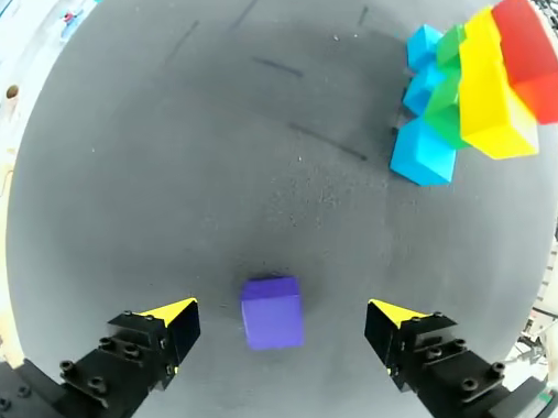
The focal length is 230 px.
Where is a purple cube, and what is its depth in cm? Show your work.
Pixel: (271, 310)
Edges: (242, 315), (302, 310)
Size in the image = sqrt((302 - 242)**2 + (315 - 310)**2) = 60 px
Real size ~ 3.0 cm
Depth = focal length * real size / size in the image = 230 * 3.0 / 60 = 11.5 cm
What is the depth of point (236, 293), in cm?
13.7
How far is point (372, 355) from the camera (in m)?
0.145
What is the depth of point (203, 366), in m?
0.140
